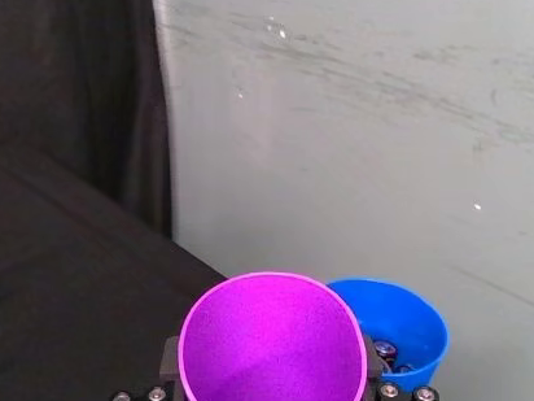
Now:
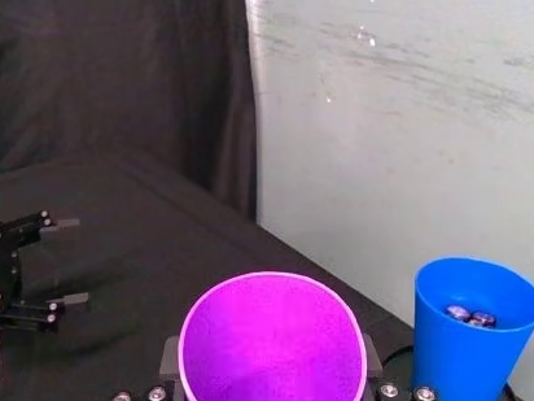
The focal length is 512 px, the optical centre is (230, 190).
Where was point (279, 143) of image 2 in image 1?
[192, 141]
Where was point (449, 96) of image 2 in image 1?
[360, 91]
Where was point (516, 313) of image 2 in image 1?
[419, 341]
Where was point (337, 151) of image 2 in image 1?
[251, 149]
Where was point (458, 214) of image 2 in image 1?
[372, 214]
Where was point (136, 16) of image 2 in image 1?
[26, 1]
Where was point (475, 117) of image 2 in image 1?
[386, 113]
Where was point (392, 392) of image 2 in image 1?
on the gripper
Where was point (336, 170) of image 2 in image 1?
[251, 169]
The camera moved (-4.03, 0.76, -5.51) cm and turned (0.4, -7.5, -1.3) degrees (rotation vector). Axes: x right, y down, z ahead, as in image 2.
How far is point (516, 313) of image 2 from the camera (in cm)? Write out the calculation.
Same point in image 1: (419, 341)
Lens distortion: small
Without the rotation = (419, 341) rotated by (-0.4, 7.5, 1.3) degrees = (496, 359)
Parallax in y = 359 − 313 = 46 px
Pixels from centre = 359 − 190 = 169 px
Depth = (focal length × move down − pixels from centre × move ahead) ÷ parallax = (512 × 0.76 − 169 × (-5.51)) ÷ 46 = (389.12 − (-931.19)) ÷ 46 = 1320.31 ÷ 46 = 28.7 cm
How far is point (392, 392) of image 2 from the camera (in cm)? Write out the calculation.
Same point in image 1: it moves with the camera, so can't triangulate
Depth ≈ 14.0 cm
